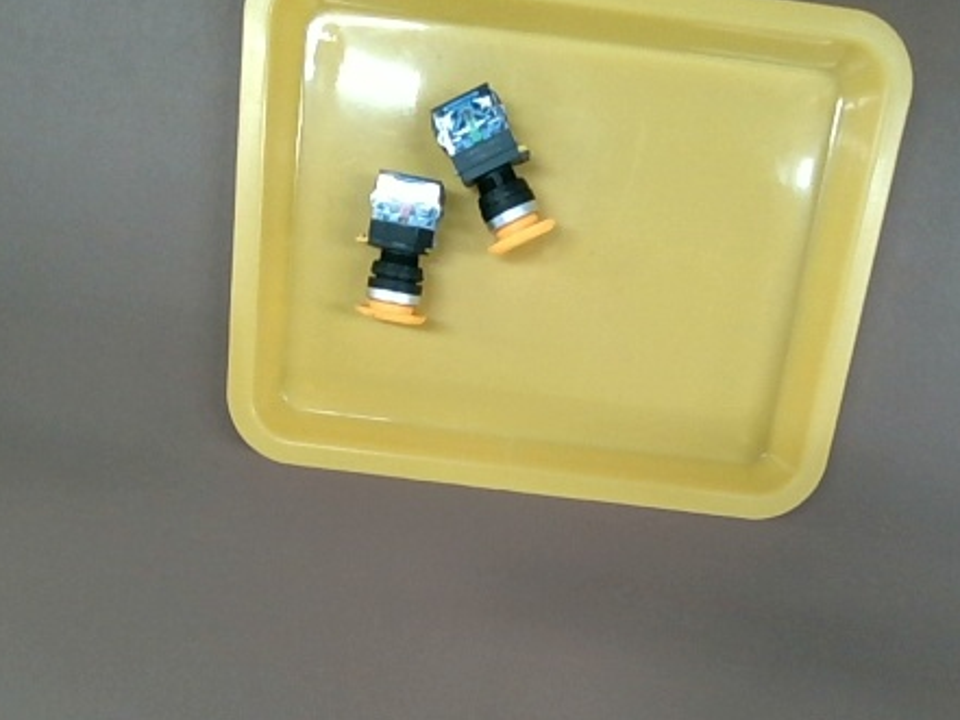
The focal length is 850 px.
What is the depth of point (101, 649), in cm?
53.4
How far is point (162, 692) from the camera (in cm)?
54.1
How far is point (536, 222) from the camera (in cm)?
43.5
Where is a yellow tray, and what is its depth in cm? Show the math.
Location: (649, 357)
Edges: (239, 194), (870, 269)
Apparent size = √((870 − 239)² + (269 − 194)²) = 635 px
True size ≈ 33.4 cm
Depth = focal length × true size / apparent size = 850 × 33.4 / 635 = 44.7 cm
